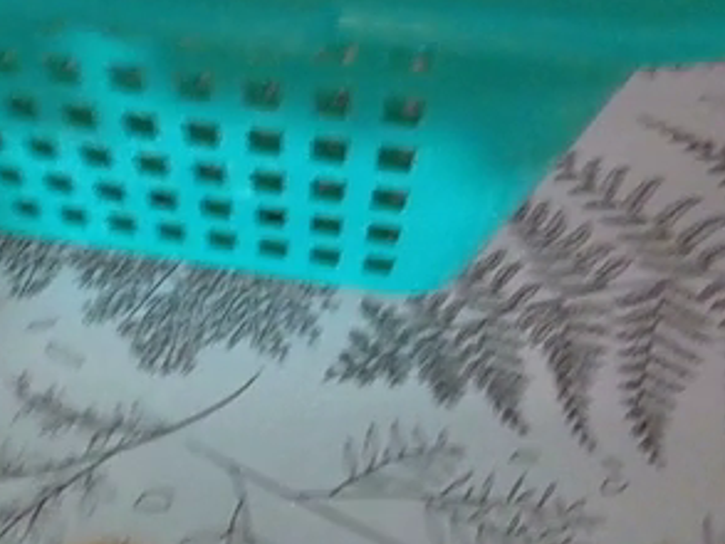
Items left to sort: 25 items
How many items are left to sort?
25 items
What is the distance between the camera and the teal basket seen at x=154, y=129 (inches)?
about 6.4 inches
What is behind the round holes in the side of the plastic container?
The holes are squarish, not round; what's behind them is unclear.
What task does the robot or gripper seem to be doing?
Possibly handling or approaching a plastic container
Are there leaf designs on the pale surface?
Yes, the pale surface has dark leaf designs on it.
